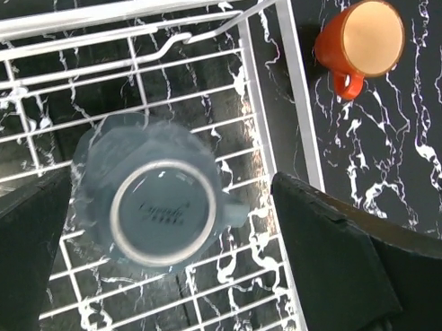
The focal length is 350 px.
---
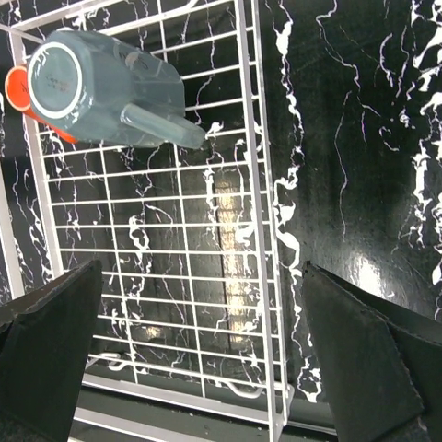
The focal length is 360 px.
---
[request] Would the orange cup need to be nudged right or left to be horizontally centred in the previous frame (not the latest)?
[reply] left
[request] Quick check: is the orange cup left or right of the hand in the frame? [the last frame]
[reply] left
